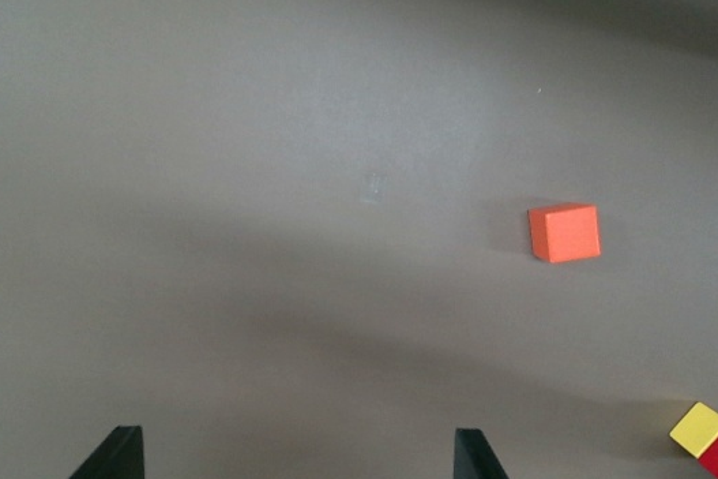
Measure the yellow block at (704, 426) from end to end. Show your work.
True size ~ 4.9 cm
Edge pixels: (685, 448), (717, 413)
Size in pixels = sqrt((717 - 685)**2 + (448 - 413)**2) = 47 px
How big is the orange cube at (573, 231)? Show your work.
True size ~ 6.1 cm
Edge pixels: (531, 237), (597, 228)
Size in pixels = sqrt((597 - 531)**2 + (237 - 228)**2) = 67 px
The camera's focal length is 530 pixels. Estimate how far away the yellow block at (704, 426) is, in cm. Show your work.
Depth = focal length * true size / size in pixels = 530 * 4.9 / 47 = 55.3 cm
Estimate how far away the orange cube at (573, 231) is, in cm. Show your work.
Depth = focal length * true size / size in pixels = 530 * 6.1 / 67 = 48.3 cm
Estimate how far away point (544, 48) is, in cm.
52.8
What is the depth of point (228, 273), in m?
0.56
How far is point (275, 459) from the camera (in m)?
0.59
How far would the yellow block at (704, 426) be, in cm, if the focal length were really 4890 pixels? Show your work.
Depth = focal length * true size / size in pixels = 4890 * 4.9 / 47 = 509.8 cm
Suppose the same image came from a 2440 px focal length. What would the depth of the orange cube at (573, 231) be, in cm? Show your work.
Depth = focal length * true size / size in pixels = 2440 * 6.1 / 67 = 222.1 cm
